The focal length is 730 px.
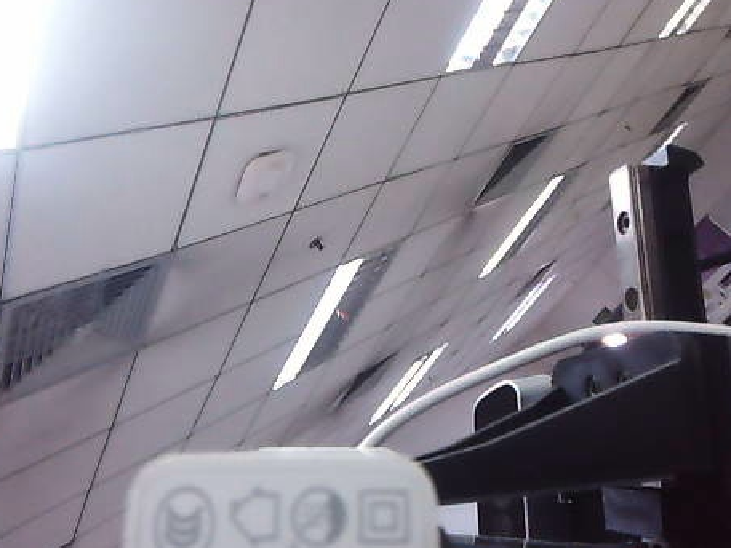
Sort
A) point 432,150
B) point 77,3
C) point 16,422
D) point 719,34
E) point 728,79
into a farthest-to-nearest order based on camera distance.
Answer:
point 728,79 > point 719,34 > point 432,150 > point 16,422 > point 77,3

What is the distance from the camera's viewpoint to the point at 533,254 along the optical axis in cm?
623.2

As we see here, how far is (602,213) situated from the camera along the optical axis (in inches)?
264.64

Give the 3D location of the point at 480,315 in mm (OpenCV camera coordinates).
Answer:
(1036, 373, 6530)

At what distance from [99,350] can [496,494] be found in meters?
2.798

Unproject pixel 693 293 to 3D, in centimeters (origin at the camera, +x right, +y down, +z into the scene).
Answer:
(7.6, 0.4, 17.0)

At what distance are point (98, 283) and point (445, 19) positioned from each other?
1.536 meters

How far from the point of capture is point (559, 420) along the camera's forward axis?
14.6 cm

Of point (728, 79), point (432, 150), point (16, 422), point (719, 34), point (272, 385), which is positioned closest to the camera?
point (16, 422)

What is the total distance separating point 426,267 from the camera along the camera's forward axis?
4.615 m

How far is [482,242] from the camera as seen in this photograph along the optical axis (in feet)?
16.494

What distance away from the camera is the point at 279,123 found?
2424mm

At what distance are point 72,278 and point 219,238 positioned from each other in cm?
57.7

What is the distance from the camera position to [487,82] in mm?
3242

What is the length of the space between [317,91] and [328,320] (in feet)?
6.357

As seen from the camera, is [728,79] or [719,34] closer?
[719,34]

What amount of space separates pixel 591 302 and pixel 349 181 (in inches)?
190.14

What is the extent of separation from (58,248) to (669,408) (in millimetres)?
2227

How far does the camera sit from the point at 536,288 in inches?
277.55

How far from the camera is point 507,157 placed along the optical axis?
4.138m

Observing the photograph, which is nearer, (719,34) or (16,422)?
(16,422)

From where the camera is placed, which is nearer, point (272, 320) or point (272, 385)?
point (272, 320)

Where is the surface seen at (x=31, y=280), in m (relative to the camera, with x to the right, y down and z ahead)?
(-0.991, 0.018, 2.174)
